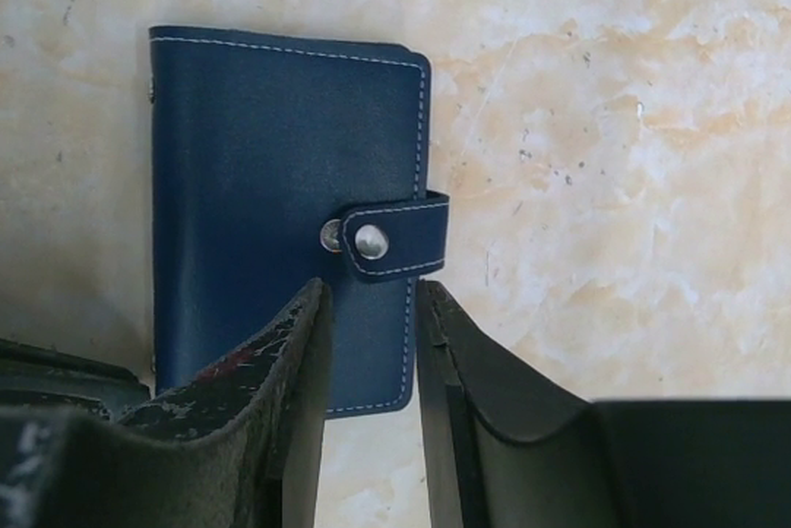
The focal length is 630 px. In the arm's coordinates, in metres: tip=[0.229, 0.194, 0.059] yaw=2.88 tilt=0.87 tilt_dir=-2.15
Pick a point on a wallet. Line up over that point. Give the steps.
Wallet: pixel (294, 202)
Where the gripper would land: (345, 273)
Gap right in the picture: about -0.013 m
Gap up in the picture: about 0.019 m
Picture right, in the arm's axes = (cos(yaw), sin(yaw)) = (cos(2.88), sin(2.88)) = (-0.966, 0.259)
Picture up, in the arm's axes = (-sin(yaw), cos(yaw)) = (-0.259, -0.966)
Move = gap right * picture right + gap up * picture up = -0.013 * (-0.966, 0.259) + 0.019 * (-0.259, -0.966) = (0.008, -0.022) m
Target = tip + move = (0.229, 0.194) + (0.008, -0.022) = (0.237, 0.172) m
Length of the move = sqrt(0.008^2 + (-0.022)^2) = 0.023 m
Lined up before the move (within 0.02 m)? 0.023 >= 0.02, so no
